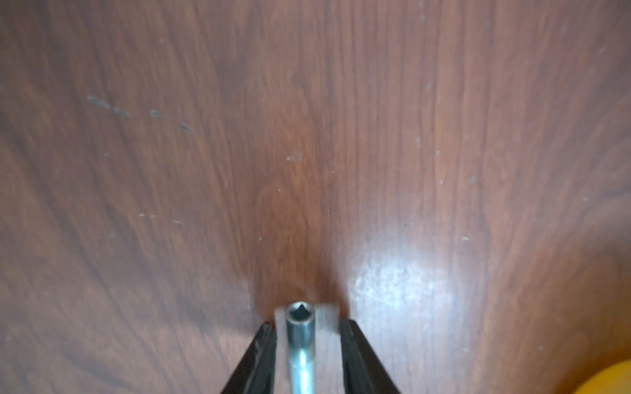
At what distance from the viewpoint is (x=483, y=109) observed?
0.255 feet

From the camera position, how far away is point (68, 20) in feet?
0.222

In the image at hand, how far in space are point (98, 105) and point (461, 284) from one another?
6.05 inches

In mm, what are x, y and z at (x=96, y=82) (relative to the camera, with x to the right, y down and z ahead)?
(-71, -36, 72)

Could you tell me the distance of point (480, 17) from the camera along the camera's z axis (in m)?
0.070

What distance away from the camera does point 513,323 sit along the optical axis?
10.3cm

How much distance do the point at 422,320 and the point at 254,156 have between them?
0.328ft

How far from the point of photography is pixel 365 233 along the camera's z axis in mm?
89

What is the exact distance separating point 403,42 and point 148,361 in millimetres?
163

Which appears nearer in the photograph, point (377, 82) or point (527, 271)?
point (377, 82)

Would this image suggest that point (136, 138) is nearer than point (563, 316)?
Yes

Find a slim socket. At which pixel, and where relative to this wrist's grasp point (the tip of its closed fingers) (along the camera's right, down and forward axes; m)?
(300, 327), offset (-0.005, -0.001, -0.006)

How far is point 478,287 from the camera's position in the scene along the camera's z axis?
97mm

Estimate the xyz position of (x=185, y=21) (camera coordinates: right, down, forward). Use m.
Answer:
(-0.039, -0.052, 0.069)

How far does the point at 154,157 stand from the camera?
0.079m

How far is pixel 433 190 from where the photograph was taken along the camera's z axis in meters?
0.085

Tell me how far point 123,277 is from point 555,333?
0.650ft
